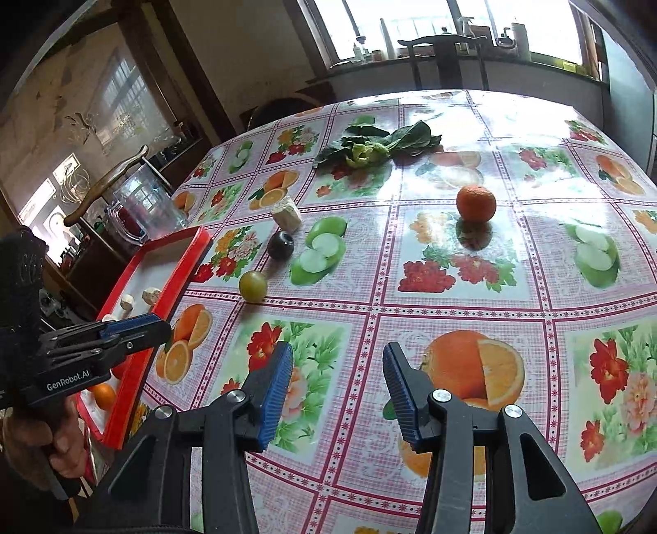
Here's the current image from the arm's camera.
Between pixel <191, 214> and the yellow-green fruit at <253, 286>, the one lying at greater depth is pixel <191, 214>.
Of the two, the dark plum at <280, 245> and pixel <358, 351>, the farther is the dark plum at <280, 245>.
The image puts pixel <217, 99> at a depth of 1294 millimetres.
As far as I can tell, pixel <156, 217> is 350 millimetres from the camera.
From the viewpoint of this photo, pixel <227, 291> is 239 millimetres away.
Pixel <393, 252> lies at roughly 202 millimetres from the camera.
